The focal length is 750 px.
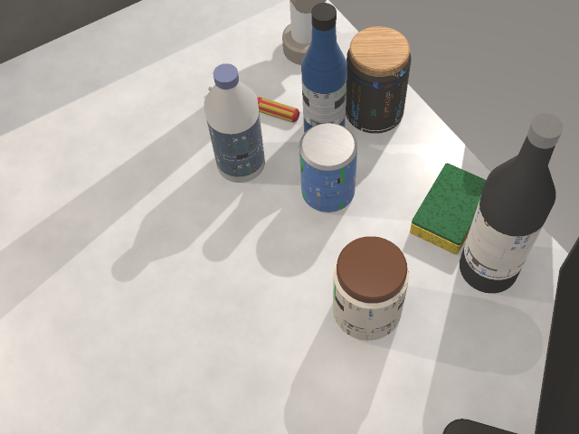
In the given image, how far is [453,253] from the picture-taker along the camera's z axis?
3.213ft

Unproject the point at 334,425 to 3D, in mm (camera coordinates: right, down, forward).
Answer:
(52, 244, 876)

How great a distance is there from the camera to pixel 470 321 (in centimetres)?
93.4

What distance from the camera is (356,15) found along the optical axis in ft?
6.941

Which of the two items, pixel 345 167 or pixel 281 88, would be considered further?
pixel 281 88

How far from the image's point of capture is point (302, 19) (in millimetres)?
1092

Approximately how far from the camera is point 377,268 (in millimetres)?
840

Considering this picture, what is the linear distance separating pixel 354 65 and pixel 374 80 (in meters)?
0.034

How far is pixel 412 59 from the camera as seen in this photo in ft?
6.645

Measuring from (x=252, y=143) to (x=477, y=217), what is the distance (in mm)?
311

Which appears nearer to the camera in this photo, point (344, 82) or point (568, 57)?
point (344, 82)

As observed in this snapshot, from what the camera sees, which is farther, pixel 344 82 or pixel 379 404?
pixel 344 82

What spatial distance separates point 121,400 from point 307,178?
356 millimetres

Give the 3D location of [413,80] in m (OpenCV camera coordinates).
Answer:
(0.331, -0.362, 1.987)

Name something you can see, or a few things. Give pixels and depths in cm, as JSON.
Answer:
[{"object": "sponge", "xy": [449, 209], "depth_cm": 98.0}, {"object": "bottle", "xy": [234, 126], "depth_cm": 94.3}, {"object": "can", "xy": [327, 166], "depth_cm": 93.0}]

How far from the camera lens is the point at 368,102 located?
3.359ft

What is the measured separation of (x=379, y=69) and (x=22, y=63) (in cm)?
57.8

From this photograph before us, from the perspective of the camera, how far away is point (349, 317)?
87.9cm
